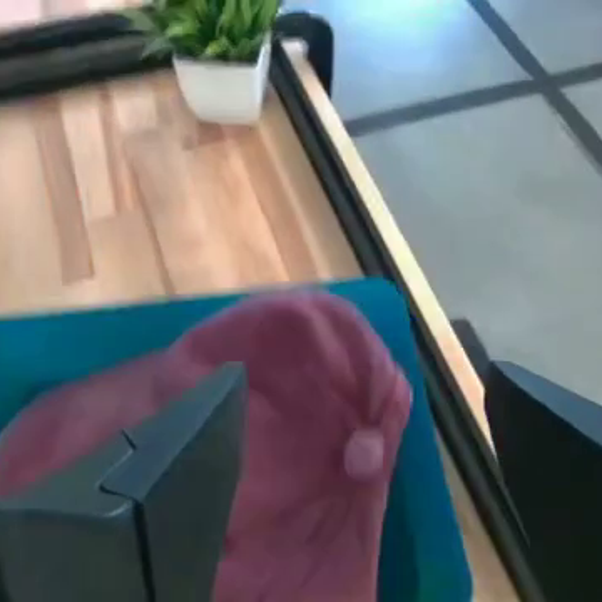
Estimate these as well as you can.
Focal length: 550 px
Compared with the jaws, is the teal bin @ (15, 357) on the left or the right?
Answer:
Left
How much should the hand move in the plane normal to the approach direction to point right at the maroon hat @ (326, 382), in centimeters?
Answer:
Left 1.1 centimeters, down 5.5 centimeters
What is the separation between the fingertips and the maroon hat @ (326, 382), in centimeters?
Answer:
Around 12.0 centimeters
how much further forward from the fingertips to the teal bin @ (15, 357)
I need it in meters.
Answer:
Around 0.200 meters
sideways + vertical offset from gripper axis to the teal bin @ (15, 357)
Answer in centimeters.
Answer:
Left 20.0 centimeters, down 9.1 centimeters
